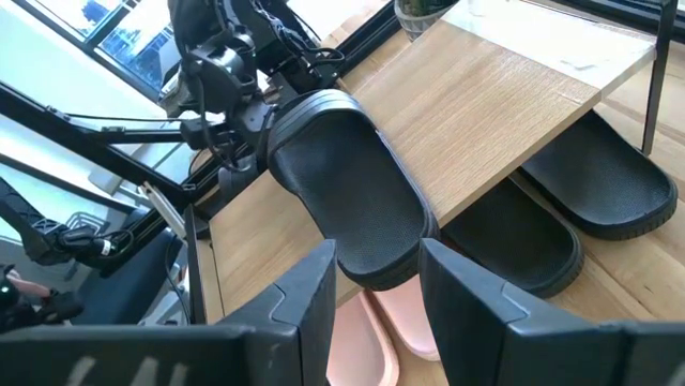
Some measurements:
The axial distance from the jaws to the pink slide @ (362,359) is 18.5 centimeters.
Compared with the fingertips, the black slide @ (334,162) sits off to the side by 2.3 centimeters to the left.
Looking down the gripper's axis, the fingertips are behind the black slide @ (334,162) by 19.1 centimeters.
In the end effector frame, the vertical misalignment between the approach axis and the pink slide @ (362,359) is 23.7 centimeters down.
